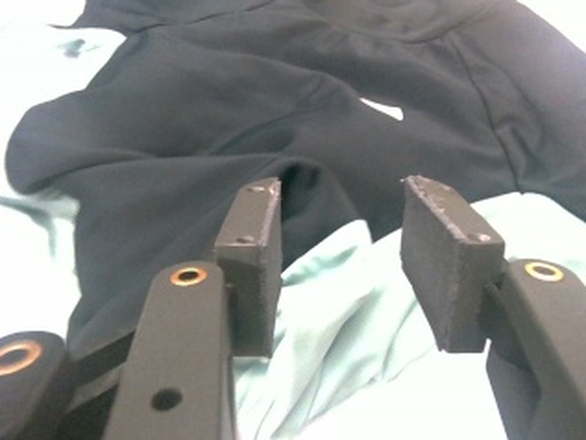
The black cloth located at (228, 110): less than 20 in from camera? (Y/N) Y.
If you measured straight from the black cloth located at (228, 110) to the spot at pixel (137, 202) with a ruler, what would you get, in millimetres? Somewhere around 83 mm.
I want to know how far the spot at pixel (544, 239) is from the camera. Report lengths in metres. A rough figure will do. 0.15 m.
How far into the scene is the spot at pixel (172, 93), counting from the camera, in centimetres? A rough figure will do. About 24 cm from the camera.
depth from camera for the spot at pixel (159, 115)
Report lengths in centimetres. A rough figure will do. It's roughly 23 cm from the lens.
